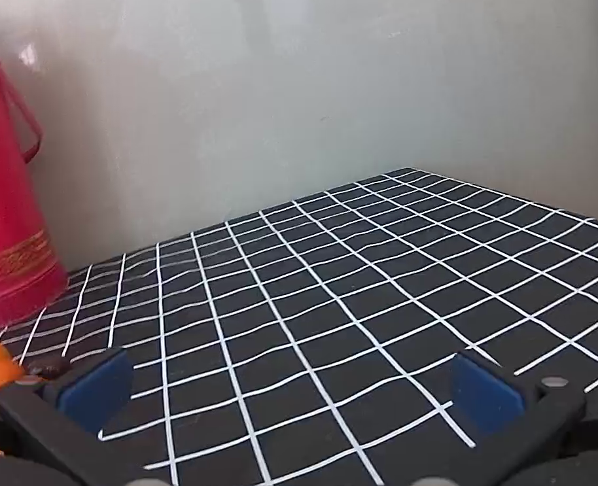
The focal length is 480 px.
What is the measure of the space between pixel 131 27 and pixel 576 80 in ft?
2.478

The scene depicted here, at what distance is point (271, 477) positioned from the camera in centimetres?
21.0

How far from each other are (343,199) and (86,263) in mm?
343

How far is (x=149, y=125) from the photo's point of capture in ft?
1.906

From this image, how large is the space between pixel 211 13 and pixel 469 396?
0.581m

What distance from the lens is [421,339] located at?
28.8cm

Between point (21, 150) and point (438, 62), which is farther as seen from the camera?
point (438, 62)

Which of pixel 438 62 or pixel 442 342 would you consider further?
pixel 438 62

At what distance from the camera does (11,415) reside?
7.1 cm

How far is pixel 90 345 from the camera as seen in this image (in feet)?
1.234

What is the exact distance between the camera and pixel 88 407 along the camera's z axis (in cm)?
10.0

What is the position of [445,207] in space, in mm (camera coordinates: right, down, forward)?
(153, -38, 495)

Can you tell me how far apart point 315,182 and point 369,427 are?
467 mm

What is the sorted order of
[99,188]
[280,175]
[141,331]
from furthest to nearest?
[280,175] → [99,188] → [141,331]

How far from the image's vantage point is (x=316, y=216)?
22.16 inches

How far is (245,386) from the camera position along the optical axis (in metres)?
0.286

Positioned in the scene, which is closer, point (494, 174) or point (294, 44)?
point (294, 44)

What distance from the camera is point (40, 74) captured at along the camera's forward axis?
0.523 m

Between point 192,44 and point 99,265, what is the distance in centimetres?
30.2

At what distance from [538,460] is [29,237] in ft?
1.720

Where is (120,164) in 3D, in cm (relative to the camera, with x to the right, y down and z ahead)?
(-22.5, -9.9, 58.2)

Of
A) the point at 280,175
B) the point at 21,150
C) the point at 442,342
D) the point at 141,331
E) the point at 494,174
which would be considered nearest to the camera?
the point at 442,342

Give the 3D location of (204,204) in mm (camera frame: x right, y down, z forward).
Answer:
(-123, -50, 625)
